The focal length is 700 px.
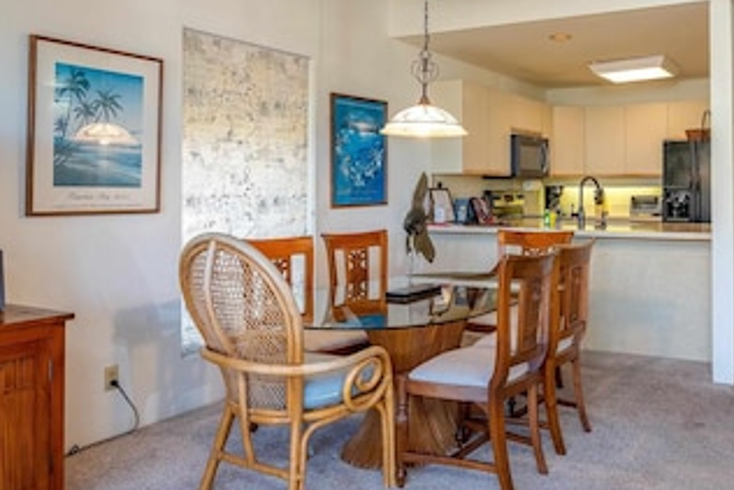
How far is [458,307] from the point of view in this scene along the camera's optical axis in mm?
3058

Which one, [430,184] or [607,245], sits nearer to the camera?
[607,245]

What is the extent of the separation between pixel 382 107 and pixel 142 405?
8.09 ft

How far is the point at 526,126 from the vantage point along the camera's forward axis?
6467 mm

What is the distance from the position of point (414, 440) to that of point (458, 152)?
2.94m

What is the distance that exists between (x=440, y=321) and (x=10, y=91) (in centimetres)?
202

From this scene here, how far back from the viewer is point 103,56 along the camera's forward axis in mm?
3424

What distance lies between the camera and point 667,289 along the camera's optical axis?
14.9 feet

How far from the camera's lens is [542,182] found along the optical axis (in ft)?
24.3

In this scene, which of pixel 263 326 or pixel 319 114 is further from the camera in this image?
pixel 319 114

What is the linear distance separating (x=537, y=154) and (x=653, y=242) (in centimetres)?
230

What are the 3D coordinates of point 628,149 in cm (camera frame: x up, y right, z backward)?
(98, 270, -680)

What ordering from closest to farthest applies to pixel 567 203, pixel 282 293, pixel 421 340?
1. pixel 282 293
2. pixel 421 340
3. pixel 567 203

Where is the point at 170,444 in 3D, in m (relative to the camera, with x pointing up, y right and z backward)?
(-0.89, -0.85, -3.51)

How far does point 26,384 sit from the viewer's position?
2.65 meters

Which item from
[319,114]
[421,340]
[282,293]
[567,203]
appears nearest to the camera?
[282,293]

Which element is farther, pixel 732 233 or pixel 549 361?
pixel 732 233

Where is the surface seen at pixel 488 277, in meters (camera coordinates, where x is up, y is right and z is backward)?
(-0.18, 0.69, -3.88)

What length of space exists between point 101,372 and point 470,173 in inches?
125

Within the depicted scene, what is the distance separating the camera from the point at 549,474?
2839 mm

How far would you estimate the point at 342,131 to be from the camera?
4.73m

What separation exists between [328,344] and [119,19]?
6.00ft

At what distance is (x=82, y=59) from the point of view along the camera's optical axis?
335cm
